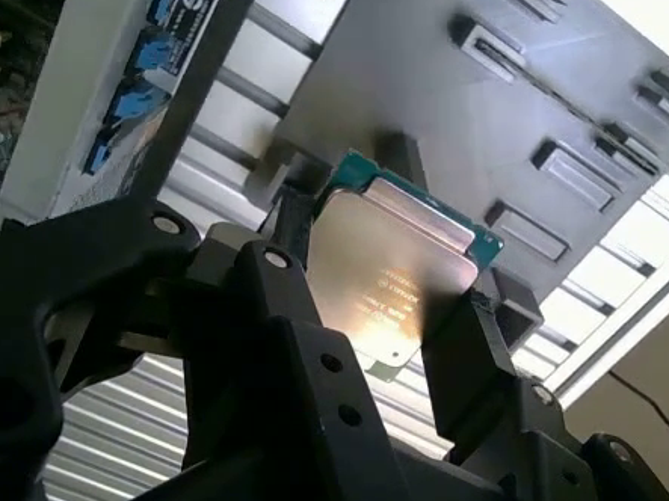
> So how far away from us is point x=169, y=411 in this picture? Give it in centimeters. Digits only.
48.3
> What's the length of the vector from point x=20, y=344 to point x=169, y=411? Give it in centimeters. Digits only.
44.1
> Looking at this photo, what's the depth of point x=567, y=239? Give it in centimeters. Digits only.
39.1
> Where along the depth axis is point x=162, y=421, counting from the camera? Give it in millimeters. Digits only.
488
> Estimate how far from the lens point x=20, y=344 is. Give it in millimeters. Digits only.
69
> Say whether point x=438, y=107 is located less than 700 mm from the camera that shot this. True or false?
true
